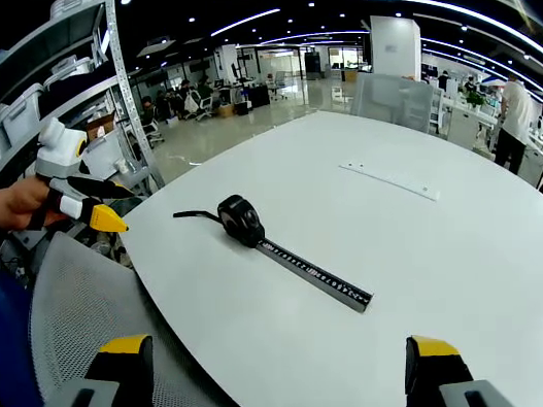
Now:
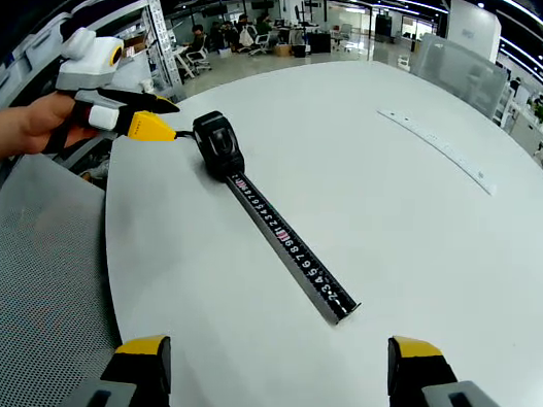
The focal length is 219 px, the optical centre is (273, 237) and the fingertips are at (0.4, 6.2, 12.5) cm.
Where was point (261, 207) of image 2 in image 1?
[290, 258]
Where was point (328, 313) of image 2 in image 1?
[356, 305]
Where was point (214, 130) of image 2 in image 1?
[245, 211]
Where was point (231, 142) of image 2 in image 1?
[255, 218]
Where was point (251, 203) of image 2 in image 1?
[283, 258]
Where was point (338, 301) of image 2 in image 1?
[360, 297]
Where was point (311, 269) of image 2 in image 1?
[338, 285]
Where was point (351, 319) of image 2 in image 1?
[371, 306]
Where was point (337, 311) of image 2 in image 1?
[362, 302]
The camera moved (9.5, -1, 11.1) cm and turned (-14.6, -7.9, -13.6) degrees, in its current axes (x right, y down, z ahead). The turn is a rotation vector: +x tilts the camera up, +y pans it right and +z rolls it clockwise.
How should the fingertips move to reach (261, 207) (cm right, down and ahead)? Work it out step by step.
In image 1: (290, 258)
Lens distortion: small
Corrected for the turn = (290, 258) rotated by (14.6, 7.9, 13.6) degrees = (322, 209)
Shift in x = 322 - 261 = 61 px
Pixels from centre = 322 - 273 = 49 px
Depth = (focal length * move right - pixels from centre * move ahead) / shift = (219 * 9.5 - 49 * 11.1) / 61 = (2080.5 - 543.9) / 61 = 1536.6 / 61 = 25.2 cm
Right of the camera = (x - centre x) * depth / focal length = (261 - 273) * 25.2 / 219 = -1.4 cm
Down from the camera = (y - centre y) * depth / focal length = (207 - 237) * 25.2 / 219 = -3.5 cm
Offset = (right, down, depth) - fingertips = (-1.4, -3.5, 25.2) - (0.4, 6.2, 12.5) = (-1.8, -9.7, 12.7) cm
Would closing now pinch that exact spot? no
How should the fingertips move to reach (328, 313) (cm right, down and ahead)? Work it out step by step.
In image 1: (356, 305)
Lens distortion: too large to triangulate
Estimated depth: about 18.8 cm
Right of the camera: about 5.0 cm
Down from the camera: about 6.9 cm
Offset = (right, down, depth) - fingertips = (5.0, 6.9, 18.8) - (0.4, 6.2, 12.5) = (4.6, 0.7, 6.3) cm
Would closing now pinch that exact spot? no
